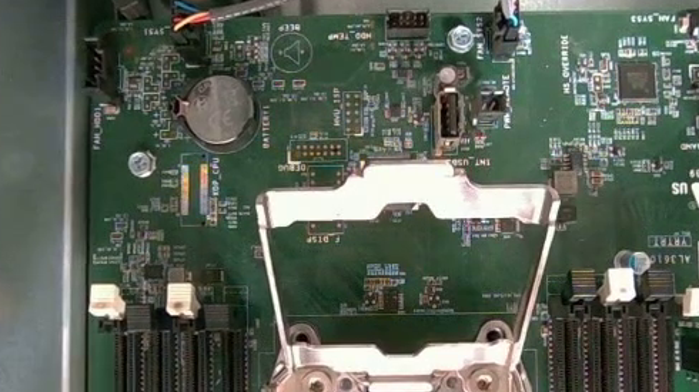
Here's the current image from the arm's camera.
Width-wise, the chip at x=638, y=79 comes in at 0.4 in.
